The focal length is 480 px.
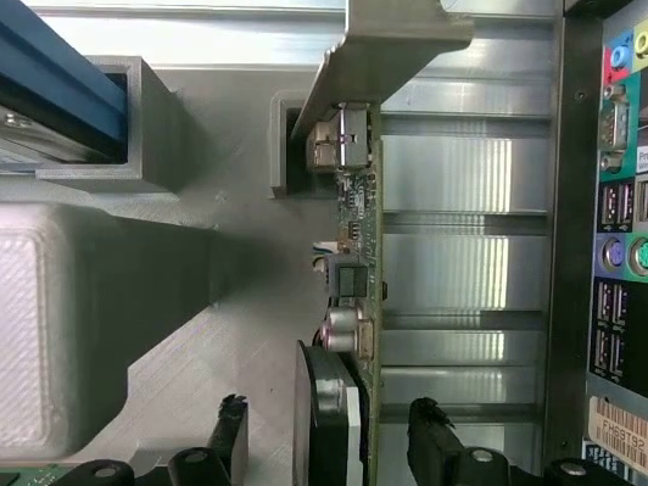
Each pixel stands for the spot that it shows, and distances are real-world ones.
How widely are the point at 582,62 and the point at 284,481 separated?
19.8 centimetres

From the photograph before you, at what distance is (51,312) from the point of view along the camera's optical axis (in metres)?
0.048

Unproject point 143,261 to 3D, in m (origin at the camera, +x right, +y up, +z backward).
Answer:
(-0.030, -0.003, -0.079)

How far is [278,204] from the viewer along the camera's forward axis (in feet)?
0.621

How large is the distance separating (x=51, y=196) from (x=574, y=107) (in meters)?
0.200

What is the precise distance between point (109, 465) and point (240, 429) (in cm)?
3.8

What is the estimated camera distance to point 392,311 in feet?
0.646

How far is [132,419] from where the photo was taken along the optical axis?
186 mm

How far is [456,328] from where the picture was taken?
0.651 ft

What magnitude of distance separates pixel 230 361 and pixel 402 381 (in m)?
0.071

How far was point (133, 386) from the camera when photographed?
0.186 meters

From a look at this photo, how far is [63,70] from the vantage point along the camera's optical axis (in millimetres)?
112

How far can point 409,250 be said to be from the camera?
7.75 inches

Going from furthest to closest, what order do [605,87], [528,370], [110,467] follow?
[528,370]
[605,87]
[110,467]

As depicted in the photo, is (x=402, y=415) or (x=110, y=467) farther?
(x=402, y=415)

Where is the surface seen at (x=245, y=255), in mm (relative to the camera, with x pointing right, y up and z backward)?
(-31, -5, -189)

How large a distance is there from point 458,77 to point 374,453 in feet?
0.491

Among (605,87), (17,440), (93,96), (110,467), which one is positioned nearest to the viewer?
(17,440)

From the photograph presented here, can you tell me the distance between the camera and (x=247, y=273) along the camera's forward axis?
0.189 metres

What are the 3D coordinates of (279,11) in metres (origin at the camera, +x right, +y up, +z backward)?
(-0.018, 0.091, -0.193)

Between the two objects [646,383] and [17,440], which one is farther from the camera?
[646,383]

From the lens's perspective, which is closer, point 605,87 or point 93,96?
point 93,96
